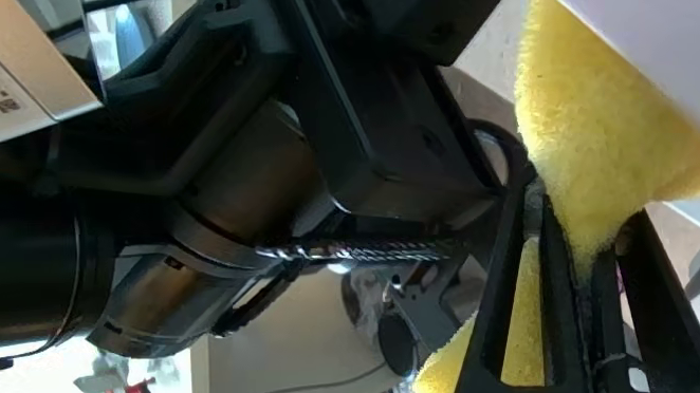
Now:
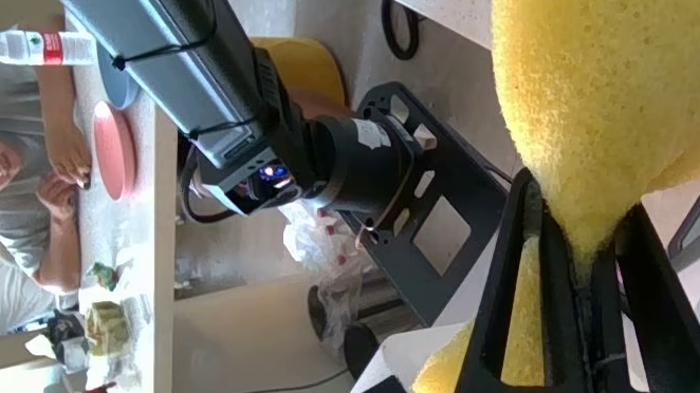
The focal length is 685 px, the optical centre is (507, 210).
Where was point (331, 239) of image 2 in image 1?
hidden
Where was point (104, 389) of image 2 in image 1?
[144, 385]
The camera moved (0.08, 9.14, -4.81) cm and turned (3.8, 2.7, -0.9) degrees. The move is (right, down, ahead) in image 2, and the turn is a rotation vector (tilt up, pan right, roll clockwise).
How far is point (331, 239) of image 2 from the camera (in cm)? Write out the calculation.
Same point in image 1: hidden, so can't triangulate
Depth ≈ 216.8 cm
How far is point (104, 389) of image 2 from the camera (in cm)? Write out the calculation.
Same point in image 1: (144, 385)
Lens distortion: small
With the camera's turn undone = (144, 385) rotated by (-3.8, -2.7, 0.9) degrees = (91, 434)
Disparity in y = 434 − 389 = 45 px
Pixels from centre = 434 − 210 = 224 px
Depth = (focal length × move down − pixels from centre × move ahead) / disparity = (685 × 9.14 − 224 × (-4.81)) / 45 = (6260.9 − (-1077.44)) / 45 = 7338.34 / 45 = 163.1 cm
